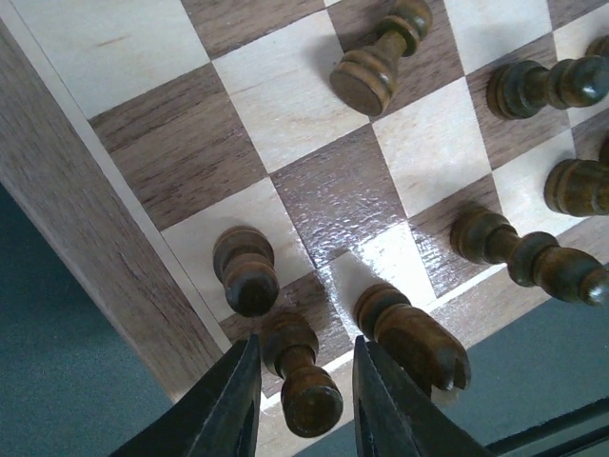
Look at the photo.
**Question:** The chequered wooden chessboard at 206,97: lateral and vertical shift needed to align the TCP (centimetres)?
**Answer:** Left 2.4 cm and up 6.2 cm.

**Question:** what's the forward distance to the chequered wooden chessboard from the fingertips along the approach axis
(Unit: centimetres)
**Answer:** 2.0 cm.

**Question:** How distant is the dark brown wooden pawn at 311,399 from the gripper fingertips (centimetres)?
**Answer:** 1.6 cm.

